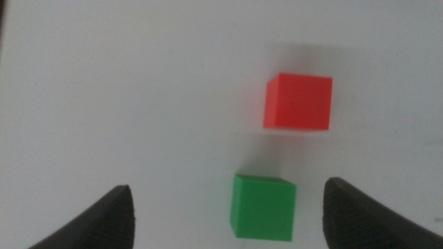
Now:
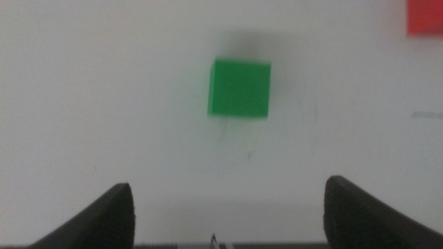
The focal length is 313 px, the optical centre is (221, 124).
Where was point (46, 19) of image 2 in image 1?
[88, 127]
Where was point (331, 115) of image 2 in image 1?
hidden
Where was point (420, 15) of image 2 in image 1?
out of view
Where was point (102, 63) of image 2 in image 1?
[139, 169]
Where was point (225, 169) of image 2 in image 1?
out of view
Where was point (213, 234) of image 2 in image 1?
out of view
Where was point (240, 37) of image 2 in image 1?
[271, 143]
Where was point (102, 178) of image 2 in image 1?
out of view
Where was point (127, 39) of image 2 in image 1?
[163, 146]
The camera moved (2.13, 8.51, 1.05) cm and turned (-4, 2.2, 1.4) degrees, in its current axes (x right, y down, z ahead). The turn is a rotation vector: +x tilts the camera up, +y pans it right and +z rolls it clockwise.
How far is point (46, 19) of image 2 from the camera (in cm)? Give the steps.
Match in image 1: (88, 127)
Lens distortion: small
Without the rotation = (88, 127) rotated by (4, -2.2, -1.4) degrees = (73, 108)
Parallax in y = 108 - 19 = 89 px
Pixels from centre = 108 - 124 = -16 px
Depth = (focal length * move down - pixels from centre * move ahead) / parallax = (313 * 8.51 - (-16) * 1.05) / 89 = (2663.63 - (-16.8)) / 89 = 2680.43 / 89 = 30.1 cm
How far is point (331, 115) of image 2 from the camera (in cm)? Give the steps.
Match in image 1: hidden, so can't triangulate
Depth: about 33.0 cm
